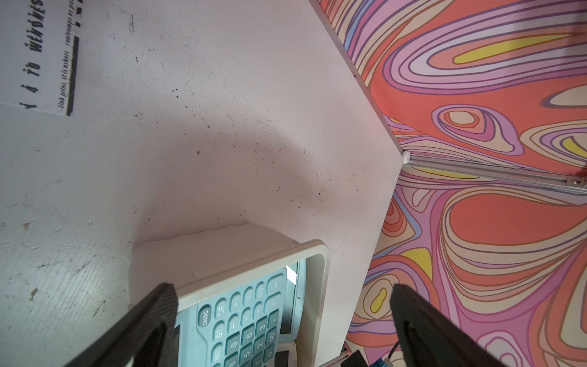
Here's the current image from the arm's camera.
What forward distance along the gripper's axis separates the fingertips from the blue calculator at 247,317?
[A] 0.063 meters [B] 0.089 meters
[A] 0.063 meters
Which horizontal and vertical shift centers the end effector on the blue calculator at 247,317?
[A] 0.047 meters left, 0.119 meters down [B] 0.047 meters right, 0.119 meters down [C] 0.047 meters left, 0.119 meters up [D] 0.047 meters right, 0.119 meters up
[A] 0.047 meters left, 0.119 meters down
